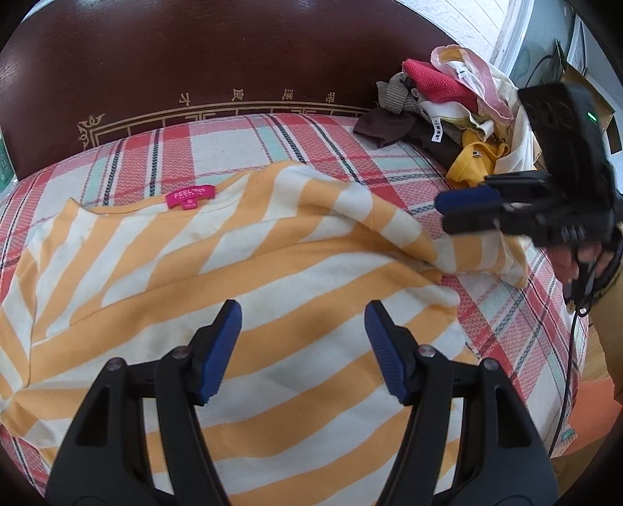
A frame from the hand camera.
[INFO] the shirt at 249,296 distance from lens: 14.6 cm
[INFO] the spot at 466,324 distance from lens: 16.8 cm
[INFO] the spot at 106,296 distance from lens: 9.9 cm
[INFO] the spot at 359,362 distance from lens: 13.1 cm
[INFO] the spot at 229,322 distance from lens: 9.7 cm
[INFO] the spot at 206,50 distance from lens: 20.6 cm
